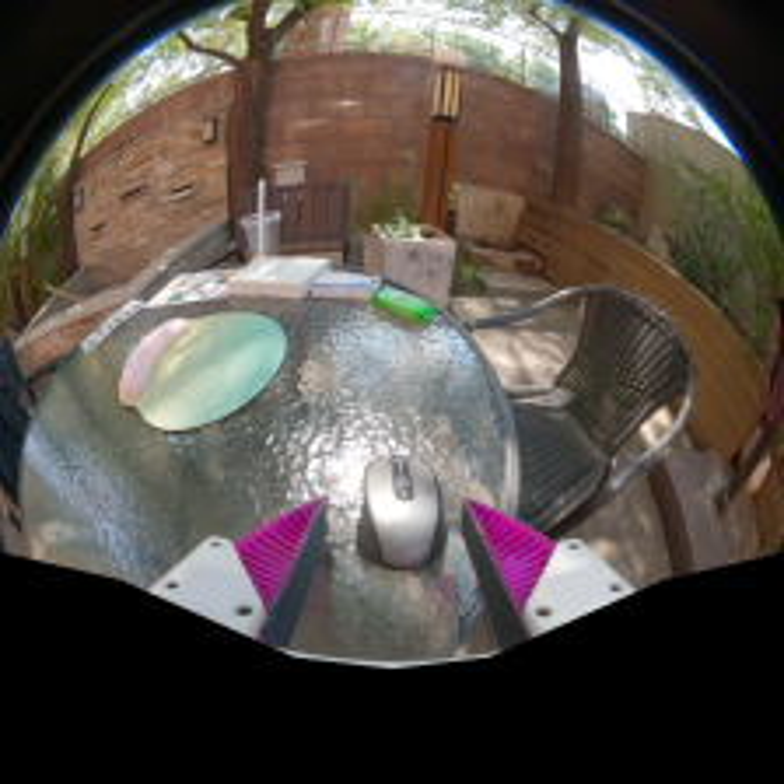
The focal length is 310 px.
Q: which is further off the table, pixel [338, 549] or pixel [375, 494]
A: Pixel [375, 494].
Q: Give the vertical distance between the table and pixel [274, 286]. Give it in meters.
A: 0.020 metres.
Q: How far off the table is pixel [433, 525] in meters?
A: 0.027 metres.
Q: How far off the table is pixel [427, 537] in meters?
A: 0.024 metres.
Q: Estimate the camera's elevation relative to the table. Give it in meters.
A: 0.217 metres.
